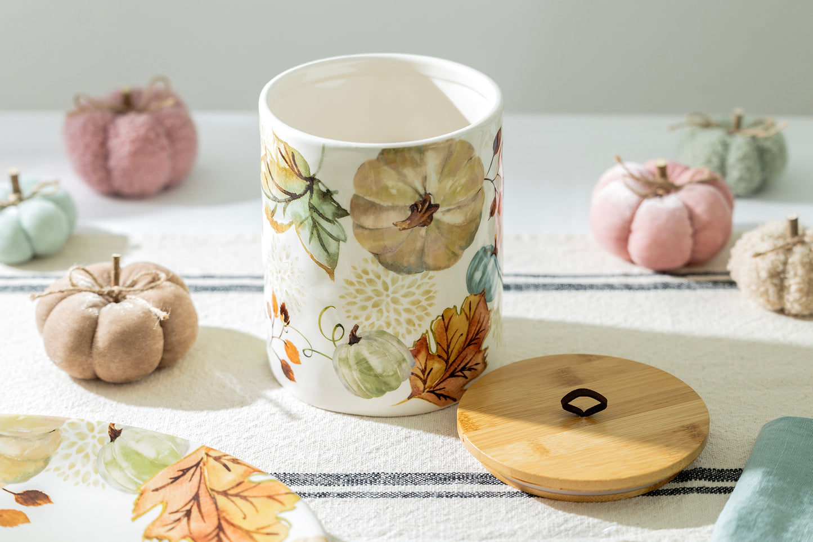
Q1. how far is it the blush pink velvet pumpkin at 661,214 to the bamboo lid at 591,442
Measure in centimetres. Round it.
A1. Roughly 21 cm.

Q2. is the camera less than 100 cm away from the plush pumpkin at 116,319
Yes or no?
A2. yes

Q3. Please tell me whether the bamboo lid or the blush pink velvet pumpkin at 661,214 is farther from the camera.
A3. The blush pink velvet pumpkin.

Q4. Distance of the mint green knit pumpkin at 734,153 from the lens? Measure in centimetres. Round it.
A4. The mint green knit pumpkin at 734,153 sits about 83 cm away.

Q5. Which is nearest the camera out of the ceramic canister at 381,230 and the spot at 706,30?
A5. That would be the ceramic canister at 381,230.

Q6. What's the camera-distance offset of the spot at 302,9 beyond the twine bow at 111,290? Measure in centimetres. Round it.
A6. I'd say 45 cm.

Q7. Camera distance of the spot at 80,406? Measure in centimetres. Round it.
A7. It's 64 cm away.

